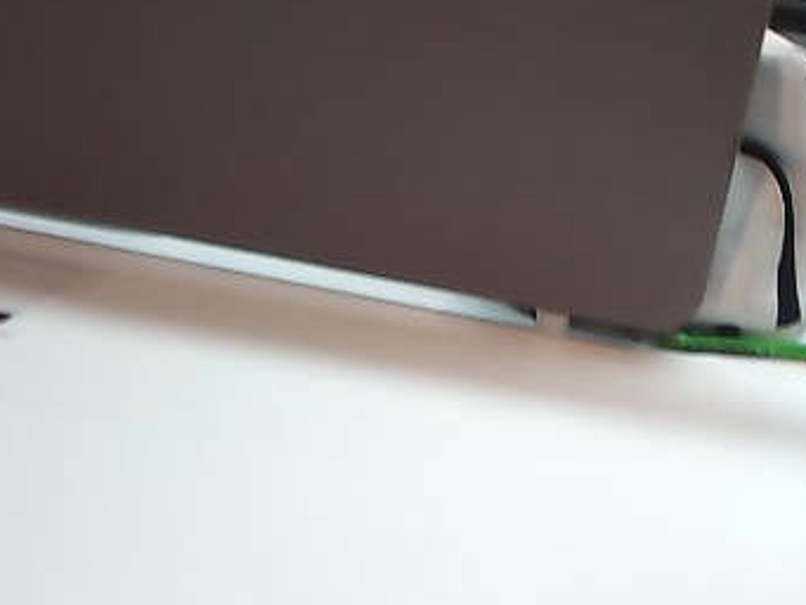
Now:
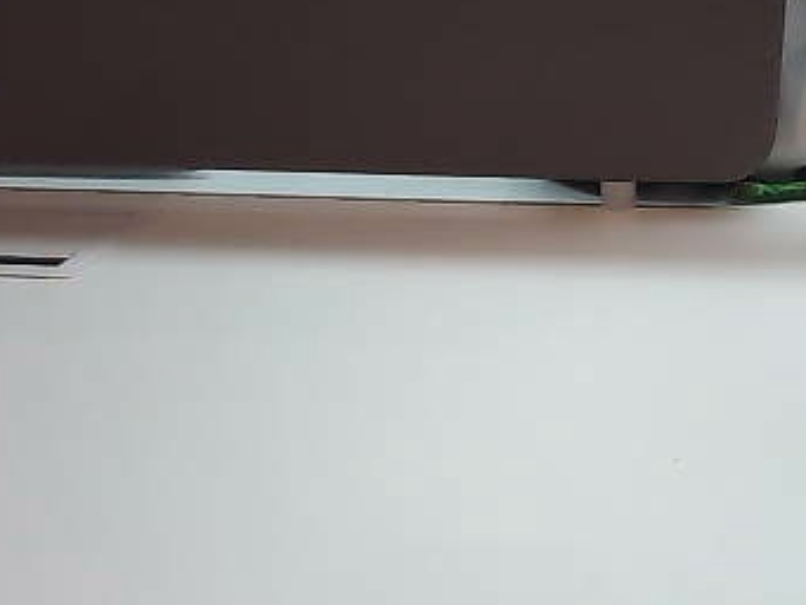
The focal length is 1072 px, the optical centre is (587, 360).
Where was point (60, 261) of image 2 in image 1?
[4, 316]
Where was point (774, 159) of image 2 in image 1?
[699, 315]
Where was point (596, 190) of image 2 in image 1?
[533, 316]
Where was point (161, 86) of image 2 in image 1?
[130, 153]
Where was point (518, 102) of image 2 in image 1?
[471, 228]
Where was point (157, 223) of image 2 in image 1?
[103, 282]
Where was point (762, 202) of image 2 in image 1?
[682, 351]
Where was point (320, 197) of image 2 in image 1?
[266, 277]
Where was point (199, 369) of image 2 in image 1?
[131, 464]
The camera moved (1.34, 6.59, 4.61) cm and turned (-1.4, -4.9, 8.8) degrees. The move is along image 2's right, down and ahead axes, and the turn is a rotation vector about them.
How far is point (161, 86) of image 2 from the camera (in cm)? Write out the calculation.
Same point in image 1: (130, 153)
Lens distortion: small
Corrected for the turn = (130, 153) rotated by (1.4, 4.9, -8.8) degrees = (206, 197)
Disparity in y = 197 - 86 = 111 px
Pixels from centre = 197 - 360 = -163 px
Depth = (focal length · move down - pixels from centre · move ahead) / disparity = (1072 · 6.59 - (-163) · 4.61) / 111 = (7064.48 - (-751.43)) / 111 = 7815.91 / 111 = 70.4 cm
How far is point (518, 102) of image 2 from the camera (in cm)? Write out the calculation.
Same point in image 1: (471, 228)
Lens distortion: small
Corrected for the turn = (471, 228) rotated by (1.4, 4.9, -8.8) degrees = (542, 215)
Disparity in y = 215 - 102 = 113 px
Pixels from centre = 215 - 360 = -145 px
Depth = (focal length · move down - pixels from centre · move ahead) / disparity = (1072 · 6.59 - (-145) · 4.61) / 113 = (7064.48 - (-668.45)) / 113 = 7732.93 / 113 = 68.4 cm
